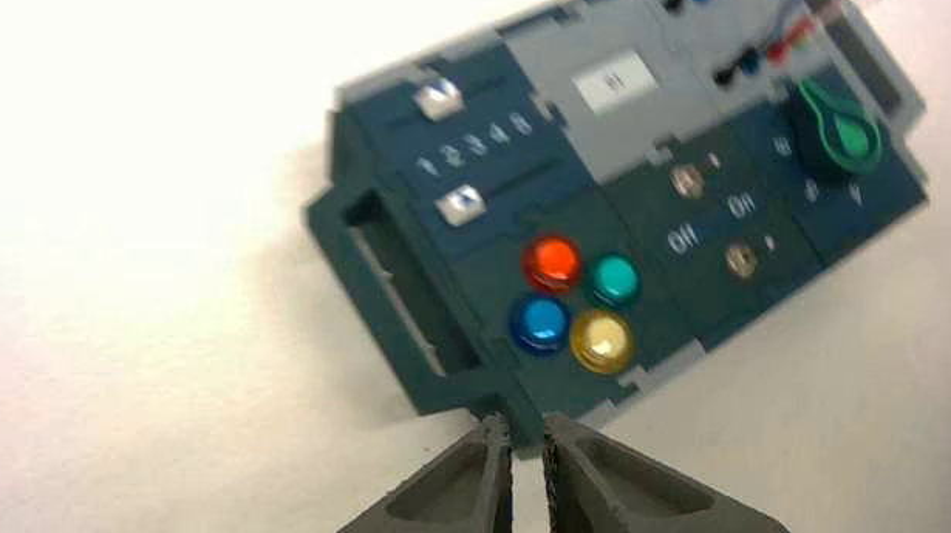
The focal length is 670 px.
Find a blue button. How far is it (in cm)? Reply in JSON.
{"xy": [538, 319], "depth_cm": 33.0}
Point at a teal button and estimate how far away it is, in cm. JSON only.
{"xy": [616, 283], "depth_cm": 34.4}
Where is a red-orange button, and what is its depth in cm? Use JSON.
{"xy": [552, 261], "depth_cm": 34.0}
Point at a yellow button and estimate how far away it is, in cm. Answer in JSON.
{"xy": [599, 337], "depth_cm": 33.5}
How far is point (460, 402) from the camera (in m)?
0.321
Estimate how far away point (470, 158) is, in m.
0.353
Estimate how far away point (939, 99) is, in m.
0.561
